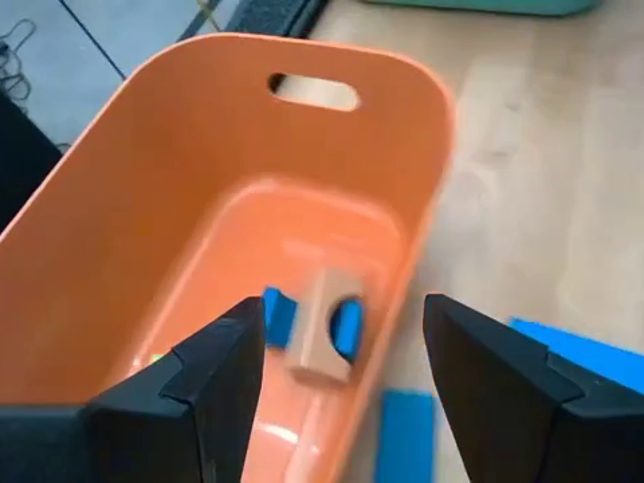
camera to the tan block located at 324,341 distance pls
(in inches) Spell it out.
nine inches
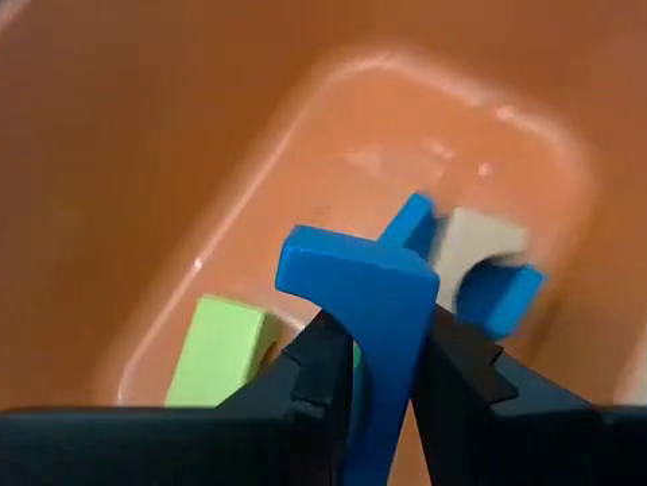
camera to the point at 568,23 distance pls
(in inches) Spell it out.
seven inches
